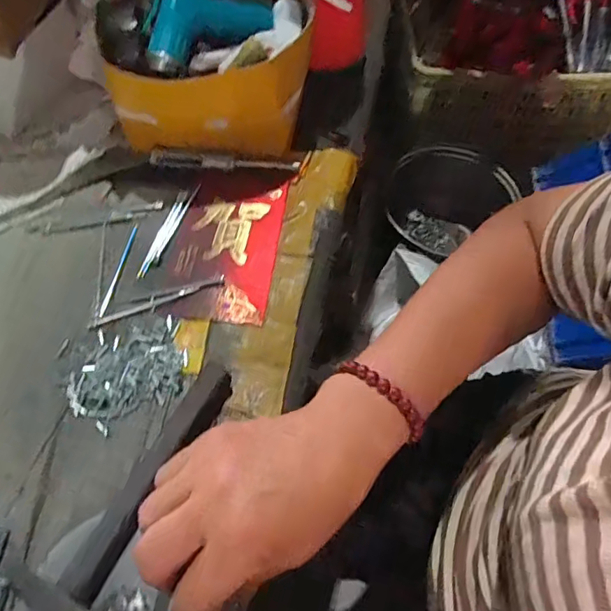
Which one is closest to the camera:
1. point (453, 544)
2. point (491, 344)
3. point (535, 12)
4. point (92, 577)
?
point (92, 577)

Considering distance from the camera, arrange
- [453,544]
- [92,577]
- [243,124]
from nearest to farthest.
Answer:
[92,577] < [453,544] < [243,124]

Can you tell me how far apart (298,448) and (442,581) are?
210mm

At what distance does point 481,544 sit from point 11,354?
14.86 inches

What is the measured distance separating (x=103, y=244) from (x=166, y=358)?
12.8 cm

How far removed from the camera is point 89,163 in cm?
46.7

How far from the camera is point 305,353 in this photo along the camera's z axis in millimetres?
390

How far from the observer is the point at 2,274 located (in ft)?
1.390

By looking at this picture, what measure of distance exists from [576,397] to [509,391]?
15.9 cm

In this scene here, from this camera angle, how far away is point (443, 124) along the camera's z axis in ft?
4.227

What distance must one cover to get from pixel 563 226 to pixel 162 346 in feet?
0.946

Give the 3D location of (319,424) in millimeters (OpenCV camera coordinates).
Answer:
(8, 66, 282)

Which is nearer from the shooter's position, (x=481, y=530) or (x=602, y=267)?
(x=602, y=267)

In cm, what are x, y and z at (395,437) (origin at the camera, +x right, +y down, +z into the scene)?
(5.1, 7.5, 28.9)

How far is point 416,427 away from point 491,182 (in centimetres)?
101.3

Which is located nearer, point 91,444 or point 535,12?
point 91,444

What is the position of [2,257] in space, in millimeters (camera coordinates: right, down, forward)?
(-257, -41, 432)

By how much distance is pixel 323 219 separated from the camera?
440 mm

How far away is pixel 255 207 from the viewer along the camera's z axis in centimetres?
44.7

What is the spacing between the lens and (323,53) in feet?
1.600

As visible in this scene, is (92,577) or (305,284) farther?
(305,284)

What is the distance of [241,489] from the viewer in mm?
254

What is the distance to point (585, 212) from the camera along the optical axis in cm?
30.6
